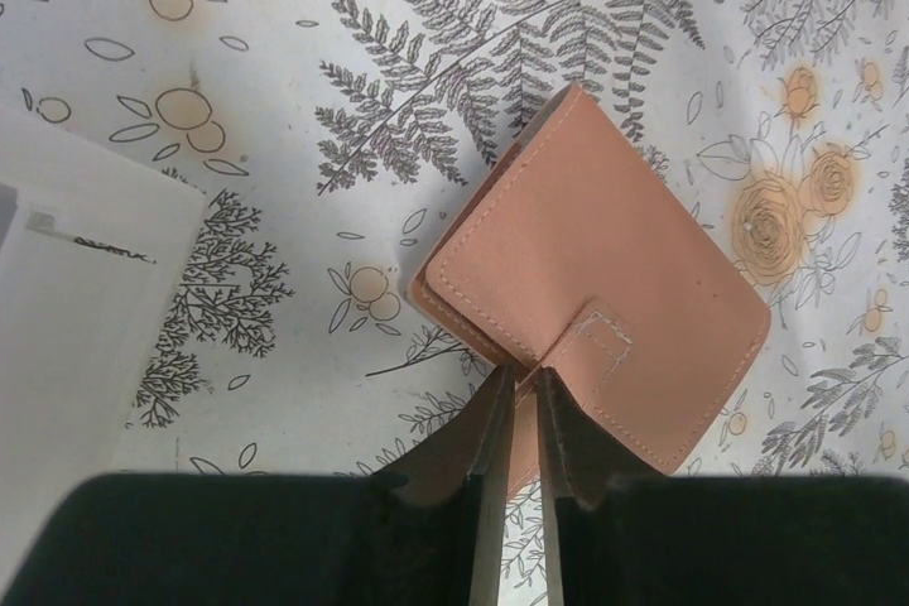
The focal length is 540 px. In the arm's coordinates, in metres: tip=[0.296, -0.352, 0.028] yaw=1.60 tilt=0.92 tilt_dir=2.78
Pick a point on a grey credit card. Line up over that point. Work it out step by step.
Grey credit card: pixel (5, 192)
Where the gripper would land: (523, 376)
Offset right in the picture ~ -0.097 m
Offset up in the picture ~ 0.040 m
Picture right, in the arm's axes = (cos(yaw), sin(yaw)) = (cos(1.60), sin(1.60)) = (-0.029, 1.000)
Picture up, in the arm's axes = (-sin(yaw), cos(yaw)) = (-1.000, -0.029)
Move = offset right * picture right + offset up * picture up = -0.097 * (-0.029, 1.000) + 0.040 * (-1.000, -0.029) = (-0.037, -0.098) m
Target = tip + move = (0.296, -0.352) + (-0.037, -0.098) = (0.259, -0.450) m
Length of the move = sqrt((-0.037)**2 + (-0.098)**2) = 0.105 m
Lined up before the move (within 0.02 m)? 0.105 >= 0.02, so no
